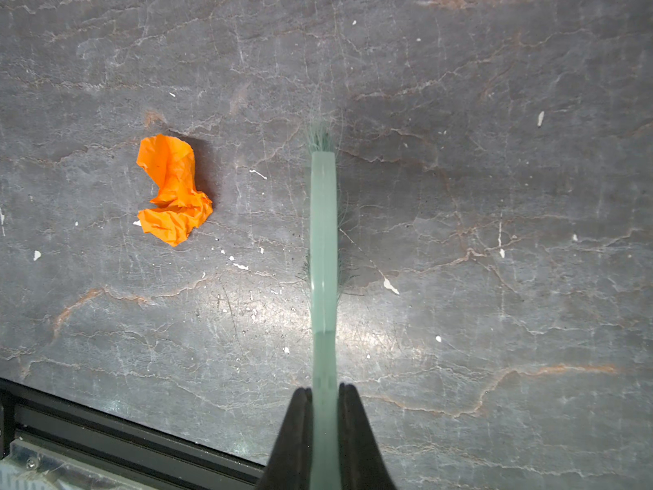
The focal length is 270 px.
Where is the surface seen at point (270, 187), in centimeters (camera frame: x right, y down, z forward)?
(-4.5, -4.3, 22.0)

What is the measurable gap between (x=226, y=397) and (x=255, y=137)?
0.218m

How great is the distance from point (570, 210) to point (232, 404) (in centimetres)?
31.0

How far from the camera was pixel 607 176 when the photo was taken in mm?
189

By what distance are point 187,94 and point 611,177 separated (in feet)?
1.034

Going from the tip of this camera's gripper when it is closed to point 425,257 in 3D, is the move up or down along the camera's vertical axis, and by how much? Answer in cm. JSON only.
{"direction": "up", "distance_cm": 4.1}

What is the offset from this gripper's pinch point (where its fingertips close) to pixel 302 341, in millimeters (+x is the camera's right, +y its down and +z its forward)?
(-19, 27, 140)

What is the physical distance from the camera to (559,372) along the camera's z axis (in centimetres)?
21.2

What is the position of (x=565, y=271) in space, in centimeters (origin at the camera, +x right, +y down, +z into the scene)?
(17.3, 1.8, 20.1)

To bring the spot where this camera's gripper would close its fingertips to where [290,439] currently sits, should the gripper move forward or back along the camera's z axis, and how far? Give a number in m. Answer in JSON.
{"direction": "back", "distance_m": 0.026}

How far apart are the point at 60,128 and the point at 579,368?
0.463 meters

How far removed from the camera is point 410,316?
22.0cm

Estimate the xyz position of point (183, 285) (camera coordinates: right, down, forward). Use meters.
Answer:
(-0.128, 0.034, 0.242)

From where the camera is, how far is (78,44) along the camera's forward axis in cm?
22.3

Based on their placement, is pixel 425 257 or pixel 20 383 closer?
pixel 425 257

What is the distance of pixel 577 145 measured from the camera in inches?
7.42

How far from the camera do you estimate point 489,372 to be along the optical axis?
21.8cm

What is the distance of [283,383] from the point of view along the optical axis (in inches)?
9.56

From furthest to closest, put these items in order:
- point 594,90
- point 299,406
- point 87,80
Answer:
point 87,80, point 594,90, point 299,406

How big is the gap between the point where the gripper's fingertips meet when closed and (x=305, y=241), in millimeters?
139

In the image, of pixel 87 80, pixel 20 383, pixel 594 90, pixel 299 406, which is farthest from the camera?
pixel 20 383

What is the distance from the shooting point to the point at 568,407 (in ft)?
0.703

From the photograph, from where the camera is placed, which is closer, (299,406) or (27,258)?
(299,406)

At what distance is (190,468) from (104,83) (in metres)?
0.338

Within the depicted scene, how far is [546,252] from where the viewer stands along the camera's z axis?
0.658 feet

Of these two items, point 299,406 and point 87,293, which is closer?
point 299,406

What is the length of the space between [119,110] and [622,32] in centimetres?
36.6
